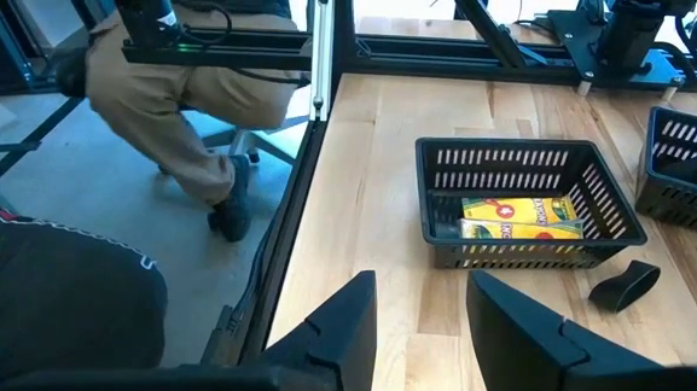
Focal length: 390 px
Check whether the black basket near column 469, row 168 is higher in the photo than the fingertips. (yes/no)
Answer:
Yes
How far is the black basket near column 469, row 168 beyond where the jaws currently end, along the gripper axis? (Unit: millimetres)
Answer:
244 mm
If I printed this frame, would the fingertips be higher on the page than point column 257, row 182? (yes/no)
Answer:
No
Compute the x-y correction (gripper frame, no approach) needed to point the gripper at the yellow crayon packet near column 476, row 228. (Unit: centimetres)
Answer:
Right by 5.3 cm, then down by 5.9 cm
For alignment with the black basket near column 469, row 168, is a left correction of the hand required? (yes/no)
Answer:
No
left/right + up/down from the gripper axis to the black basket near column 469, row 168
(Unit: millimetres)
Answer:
Right by 56 mm, then down by 26 mm
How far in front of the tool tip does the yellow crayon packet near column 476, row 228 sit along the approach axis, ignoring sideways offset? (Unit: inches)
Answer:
7.2 in
